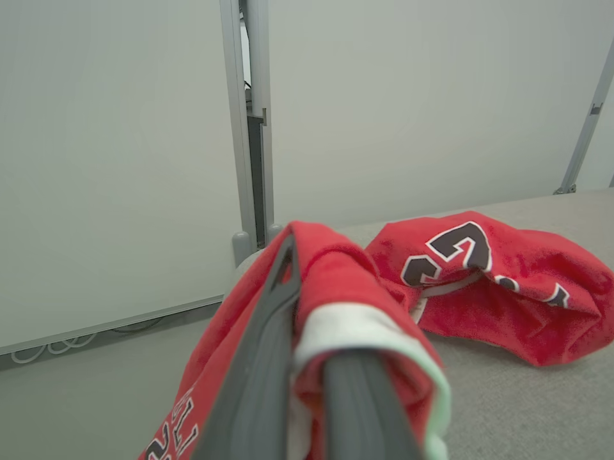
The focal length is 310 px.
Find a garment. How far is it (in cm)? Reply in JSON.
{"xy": [543, 278], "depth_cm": 21.4}
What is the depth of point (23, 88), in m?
0.45
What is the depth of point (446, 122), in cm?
78.6
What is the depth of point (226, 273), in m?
0.73
